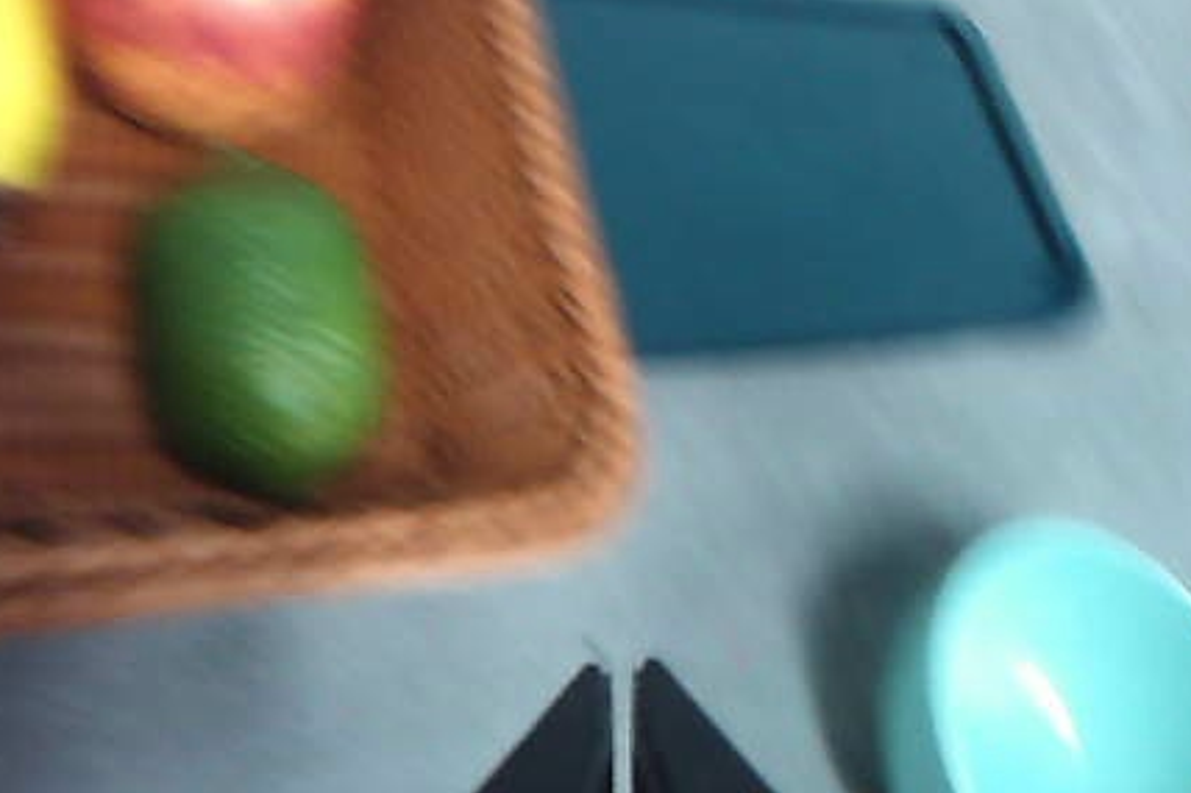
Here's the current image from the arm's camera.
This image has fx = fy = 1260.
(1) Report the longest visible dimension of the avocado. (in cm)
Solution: 8.3 cm
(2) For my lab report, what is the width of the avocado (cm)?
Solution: 5.4 cm
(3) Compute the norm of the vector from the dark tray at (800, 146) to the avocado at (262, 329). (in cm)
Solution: 26.0 cm
